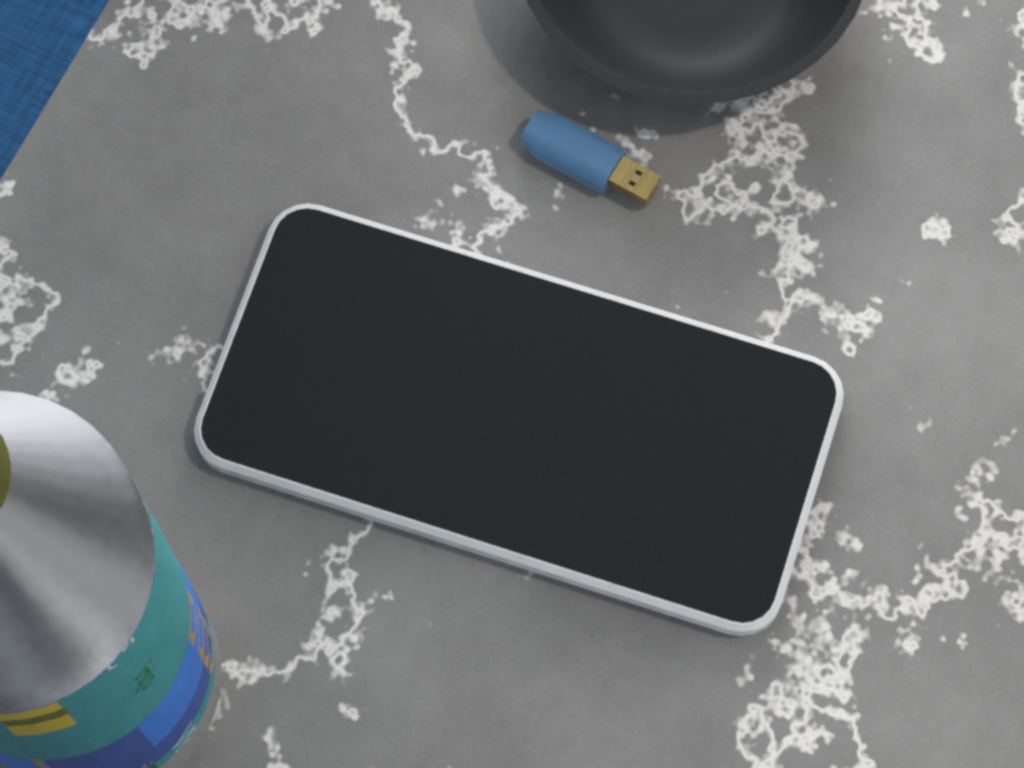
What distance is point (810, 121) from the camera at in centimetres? 70.5
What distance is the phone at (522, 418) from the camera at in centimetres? 67.1
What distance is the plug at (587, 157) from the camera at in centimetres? 69.2
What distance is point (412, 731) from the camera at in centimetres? 65.5
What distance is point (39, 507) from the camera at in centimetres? 49.5
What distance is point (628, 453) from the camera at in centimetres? 66.8
